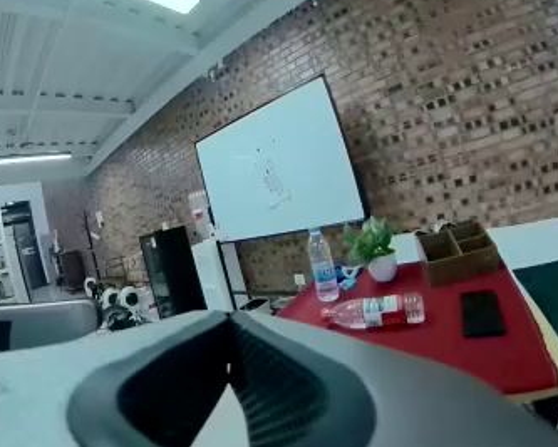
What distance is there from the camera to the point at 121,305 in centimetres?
287.8

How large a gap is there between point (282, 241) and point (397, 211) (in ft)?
3.093

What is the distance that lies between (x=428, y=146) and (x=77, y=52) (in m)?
3.099

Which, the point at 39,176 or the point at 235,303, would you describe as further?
the point at 39,176

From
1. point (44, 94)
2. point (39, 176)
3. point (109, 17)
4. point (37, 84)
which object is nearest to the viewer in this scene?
point (109, 17)

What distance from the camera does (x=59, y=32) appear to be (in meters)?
1.108

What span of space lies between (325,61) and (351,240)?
1.469 metres

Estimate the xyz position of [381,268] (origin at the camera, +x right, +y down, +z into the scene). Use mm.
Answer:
(313, 141, 776)

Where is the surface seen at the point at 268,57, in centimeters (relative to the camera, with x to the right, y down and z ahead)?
(-4.2, -136.5, 182.9)

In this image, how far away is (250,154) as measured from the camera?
1760 mm

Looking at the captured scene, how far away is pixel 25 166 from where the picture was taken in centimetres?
288.8

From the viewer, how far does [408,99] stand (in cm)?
145.2

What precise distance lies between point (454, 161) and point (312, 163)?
0.885 m

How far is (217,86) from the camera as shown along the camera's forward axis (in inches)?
84.31

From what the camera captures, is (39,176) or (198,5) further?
(39,176)

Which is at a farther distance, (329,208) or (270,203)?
(270,203)

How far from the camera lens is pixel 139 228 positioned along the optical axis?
3.338 m

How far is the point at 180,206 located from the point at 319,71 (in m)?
2.040

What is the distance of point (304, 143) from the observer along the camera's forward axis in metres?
1.553

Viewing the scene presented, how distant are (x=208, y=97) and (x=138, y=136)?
55.81 inches

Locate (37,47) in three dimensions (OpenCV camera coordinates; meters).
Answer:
(-2.133, -1.550, 1.291)

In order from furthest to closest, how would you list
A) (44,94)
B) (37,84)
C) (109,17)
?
(44,94), (37,84), (109,17)

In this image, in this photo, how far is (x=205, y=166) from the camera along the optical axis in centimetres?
200.8
